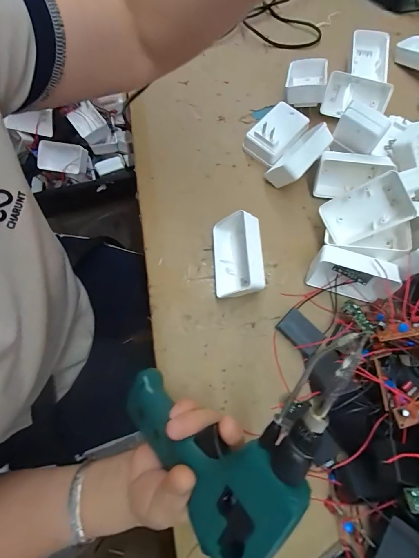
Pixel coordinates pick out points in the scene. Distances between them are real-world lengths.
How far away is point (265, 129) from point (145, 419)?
35.0 centimetres

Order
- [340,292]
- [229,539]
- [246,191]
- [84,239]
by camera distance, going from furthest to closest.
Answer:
[84,239] > [246,191] > [340,292] > [229,539]

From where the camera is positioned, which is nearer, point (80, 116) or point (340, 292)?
point (340, 292)

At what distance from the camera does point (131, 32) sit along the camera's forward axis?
0.259m

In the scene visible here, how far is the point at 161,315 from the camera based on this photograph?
1.134 ft

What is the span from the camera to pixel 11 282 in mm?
252

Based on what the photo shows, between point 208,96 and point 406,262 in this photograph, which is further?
point 208,96

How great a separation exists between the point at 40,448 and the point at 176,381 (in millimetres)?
218

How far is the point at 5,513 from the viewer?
0.951 ft

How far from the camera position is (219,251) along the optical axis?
1.153 ft

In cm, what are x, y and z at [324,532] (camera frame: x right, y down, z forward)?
(11.1, 24.0, 29.5)

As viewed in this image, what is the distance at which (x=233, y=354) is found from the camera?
33.4 cm

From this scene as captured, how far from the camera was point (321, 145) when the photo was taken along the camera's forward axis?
1.129ft

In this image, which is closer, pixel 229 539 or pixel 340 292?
pixel 229 539

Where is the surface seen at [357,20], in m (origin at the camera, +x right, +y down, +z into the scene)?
(0.266, -0.465, 0.474)

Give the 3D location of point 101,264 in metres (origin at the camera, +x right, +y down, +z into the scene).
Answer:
(-0.200, -0.030, 0.579)

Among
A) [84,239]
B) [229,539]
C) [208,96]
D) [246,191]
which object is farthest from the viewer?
[84,239]

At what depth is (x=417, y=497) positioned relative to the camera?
0.250 meters

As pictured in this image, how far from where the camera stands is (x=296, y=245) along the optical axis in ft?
1.203

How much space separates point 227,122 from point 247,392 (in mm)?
364

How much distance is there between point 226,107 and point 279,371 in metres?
0.373

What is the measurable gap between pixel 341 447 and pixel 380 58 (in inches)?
21.05

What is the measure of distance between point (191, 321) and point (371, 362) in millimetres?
192
